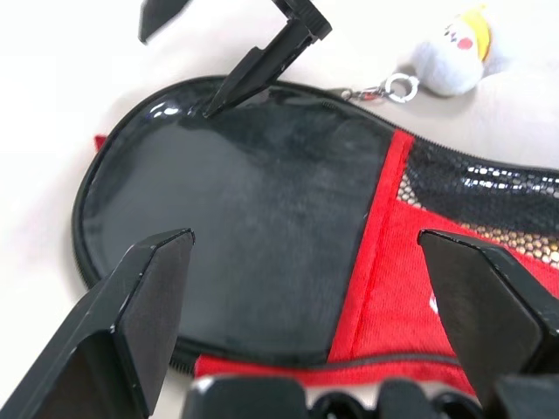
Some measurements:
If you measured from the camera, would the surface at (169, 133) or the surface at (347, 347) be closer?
the surface at (347, 347)

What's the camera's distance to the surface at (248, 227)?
about 20.4 centimeters

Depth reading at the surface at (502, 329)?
about 6.7 centimeters

